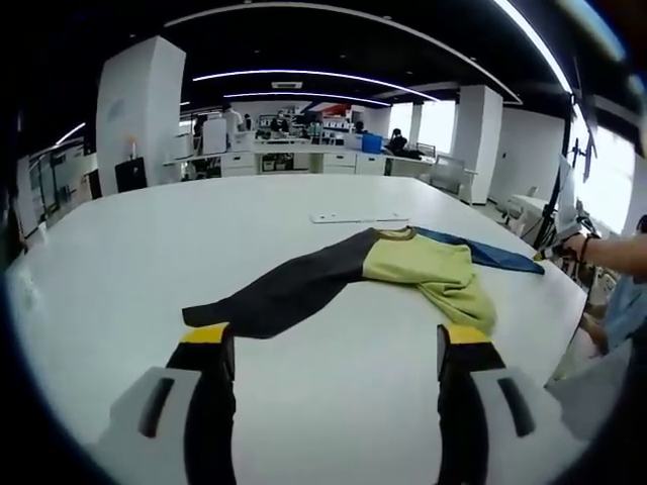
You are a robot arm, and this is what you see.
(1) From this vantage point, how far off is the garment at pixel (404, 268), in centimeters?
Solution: Approximately 35 centimeters.
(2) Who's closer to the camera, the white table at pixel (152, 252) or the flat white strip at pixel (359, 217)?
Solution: The nearer one is the white table.
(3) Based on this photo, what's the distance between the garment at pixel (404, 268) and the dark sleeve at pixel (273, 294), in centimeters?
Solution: Estimated: 22 centimeters.
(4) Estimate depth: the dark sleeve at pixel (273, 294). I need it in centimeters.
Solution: It's roughly 31 centimeters from the lens.
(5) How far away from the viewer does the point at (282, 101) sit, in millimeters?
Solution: Roughly 5932 millimeters.
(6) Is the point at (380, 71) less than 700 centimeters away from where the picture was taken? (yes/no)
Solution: yes
